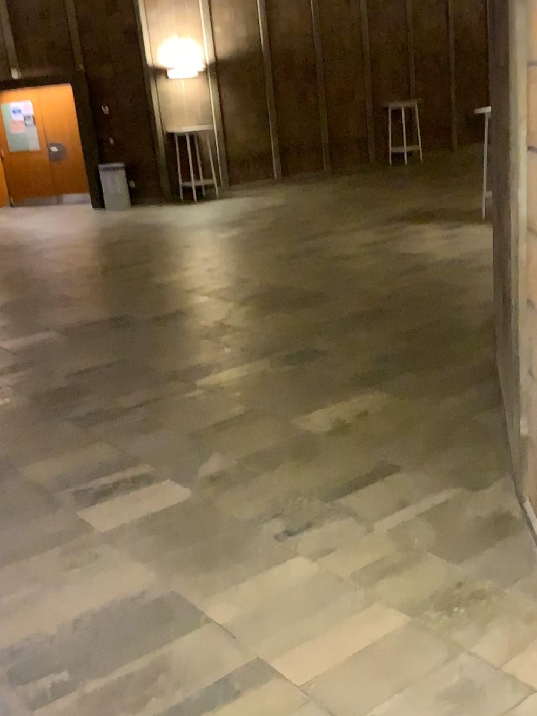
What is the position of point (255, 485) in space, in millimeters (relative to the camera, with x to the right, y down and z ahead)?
(-54, 548, 3711)

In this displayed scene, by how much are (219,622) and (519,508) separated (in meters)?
1.22

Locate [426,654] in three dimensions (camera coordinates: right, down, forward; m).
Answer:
(0.45, 0.86, 2.45)

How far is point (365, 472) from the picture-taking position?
3702 millimetres

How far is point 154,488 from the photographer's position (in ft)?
12.4

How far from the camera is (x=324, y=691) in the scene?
2351 mm

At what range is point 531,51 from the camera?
251 centimetres

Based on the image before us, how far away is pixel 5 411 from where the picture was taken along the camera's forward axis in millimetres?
4950

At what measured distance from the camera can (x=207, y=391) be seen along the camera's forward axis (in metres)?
4.94

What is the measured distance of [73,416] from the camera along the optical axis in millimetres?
4775

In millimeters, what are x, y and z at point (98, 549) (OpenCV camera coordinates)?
(-647, 728, 3274)

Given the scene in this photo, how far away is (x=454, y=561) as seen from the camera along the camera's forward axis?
2922 millimetres

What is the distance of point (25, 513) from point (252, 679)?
61.9 inches

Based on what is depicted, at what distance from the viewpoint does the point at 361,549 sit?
309cm

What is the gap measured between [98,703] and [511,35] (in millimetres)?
2637
